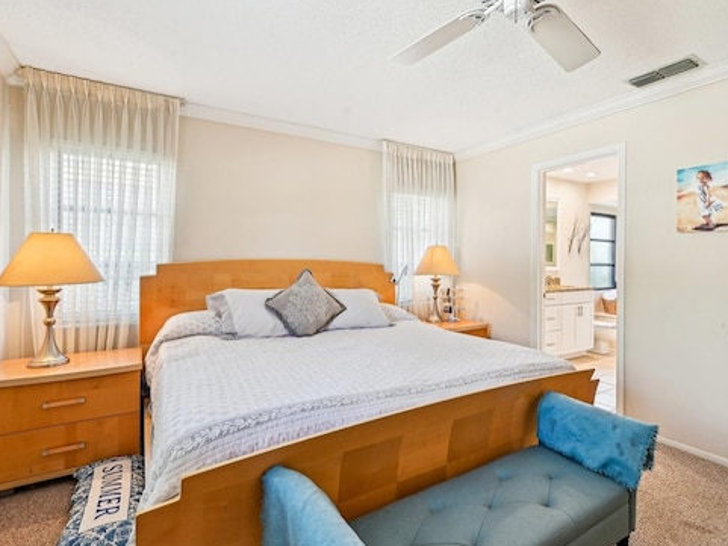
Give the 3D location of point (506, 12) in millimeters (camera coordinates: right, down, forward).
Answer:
(545, -986, 1423)

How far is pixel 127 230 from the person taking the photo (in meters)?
3.02

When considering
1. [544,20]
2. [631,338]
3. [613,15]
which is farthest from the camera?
[631,338]

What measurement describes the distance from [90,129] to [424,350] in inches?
107

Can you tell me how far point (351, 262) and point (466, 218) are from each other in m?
1.42

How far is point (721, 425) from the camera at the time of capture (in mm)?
2210

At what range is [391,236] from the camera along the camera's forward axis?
3.98 meters

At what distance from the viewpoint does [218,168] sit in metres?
3.37

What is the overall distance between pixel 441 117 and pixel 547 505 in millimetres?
2897

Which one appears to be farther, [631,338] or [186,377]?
[631,338]

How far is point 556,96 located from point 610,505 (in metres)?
2.63

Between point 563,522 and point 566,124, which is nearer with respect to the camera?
point 563,522

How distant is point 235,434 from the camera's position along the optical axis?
126 centimetres

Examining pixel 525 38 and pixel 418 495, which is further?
pixel 525 38

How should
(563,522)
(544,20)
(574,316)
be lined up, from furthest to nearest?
(574,316)
(544,20)
(563,522)

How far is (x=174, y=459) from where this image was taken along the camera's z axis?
1.19 m

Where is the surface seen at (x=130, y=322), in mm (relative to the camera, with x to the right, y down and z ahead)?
(-1656, 360, 3073)

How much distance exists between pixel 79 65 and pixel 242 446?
2.75m

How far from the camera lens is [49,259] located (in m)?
2.43

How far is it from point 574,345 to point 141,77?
5.09 meters

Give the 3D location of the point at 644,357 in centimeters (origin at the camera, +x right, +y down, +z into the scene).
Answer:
(202, 61, 261)

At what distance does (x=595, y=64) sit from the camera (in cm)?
225

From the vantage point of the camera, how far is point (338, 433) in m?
1.25
